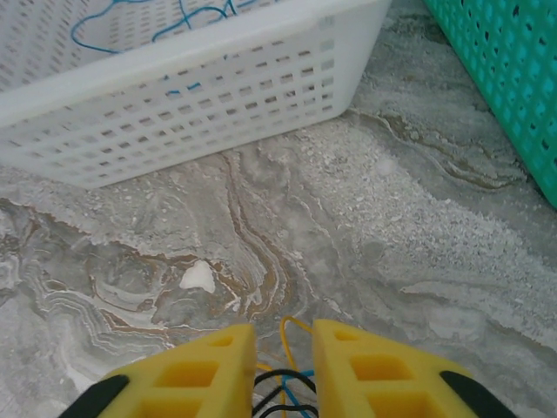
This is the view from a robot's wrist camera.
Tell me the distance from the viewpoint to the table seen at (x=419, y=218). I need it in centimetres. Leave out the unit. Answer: 18.3
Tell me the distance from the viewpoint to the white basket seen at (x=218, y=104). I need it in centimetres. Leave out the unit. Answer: 17.0
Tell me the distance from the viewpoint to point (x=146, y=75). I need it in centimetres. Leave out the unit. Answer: 12.0
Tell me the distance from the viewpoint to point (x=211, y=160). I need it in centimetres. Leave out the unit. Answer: 23.1
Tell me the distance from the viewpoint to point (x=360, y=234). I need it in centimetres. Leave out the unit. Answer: 18.5
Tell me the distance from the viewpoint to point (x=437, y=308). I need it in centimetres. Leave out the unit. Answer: 16.1
